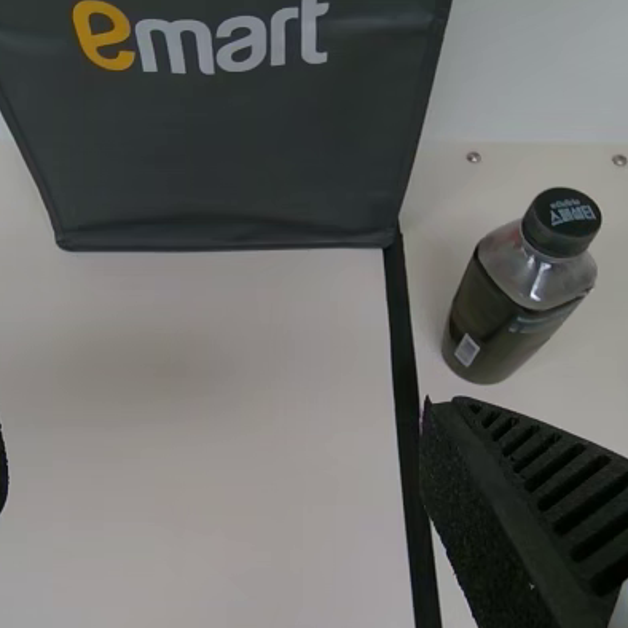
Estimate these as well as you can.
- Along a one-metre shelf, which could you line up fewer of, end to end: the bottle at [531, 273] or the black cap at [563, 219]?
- The bottle
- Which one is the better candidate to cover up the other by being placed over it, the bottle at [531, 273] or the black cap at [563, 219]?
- The bottle
